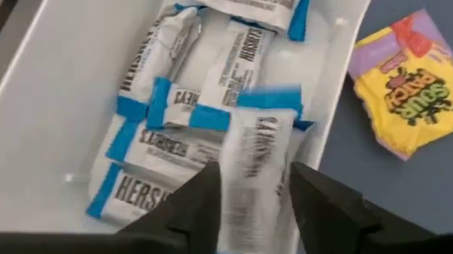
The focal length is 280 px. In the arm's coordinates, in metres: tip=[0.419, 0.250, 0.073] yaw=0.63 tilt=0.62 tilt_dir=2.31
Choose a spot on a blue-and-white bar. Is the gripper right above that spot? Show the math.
Blue-and-white bar: at (250, 215)
Where the gripper would land: (257, 184)
Offset right in the image ≈ -0.004 m
Offset up in the image ≈ -0.013 m
Image right, in the arm's axes = (cos(yaw), sin(yaw)) = (cos(0.63), sin(0.63)) = (0.808, 0.589)
Image up, in the arm's axes = (-sin(yaw), cos(yaw)) = (-0.589, 0.808)
Move = offset right × image right + offset up × image up = -0.004 × (0.808, 0.589) + (-0.013) × (-0.589, 0.808) = (0.004, -0.013) m
Target = tip + move = (0.419, 0.250) + (0.004, -0.013) = (0.423, 0.237) m
Length of the move = √(0.004² + (-0.013)²) = 0.014 m
Lined up (within 0.02 m)? 0.014 < 0.02, so yes
